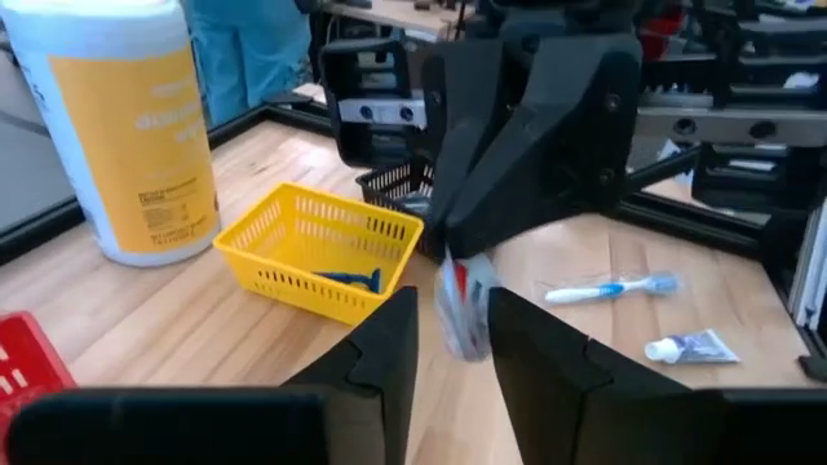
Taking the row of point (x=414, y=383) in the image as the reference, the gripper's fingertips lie above it.
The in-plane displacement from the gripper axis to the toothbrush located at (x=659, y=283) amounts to 24.7 centimeters to the right and 14.2 centimeters down.
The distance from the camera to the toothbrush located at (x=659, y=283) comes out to 44.1 centimeters.
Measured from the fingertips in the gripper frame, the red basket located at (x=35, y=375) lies 25.4 centimeters to the left, 11.8 centimeters down and 12.1 centimeters forward.
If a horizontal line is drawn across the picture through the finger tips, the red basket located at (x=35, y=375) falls below it.
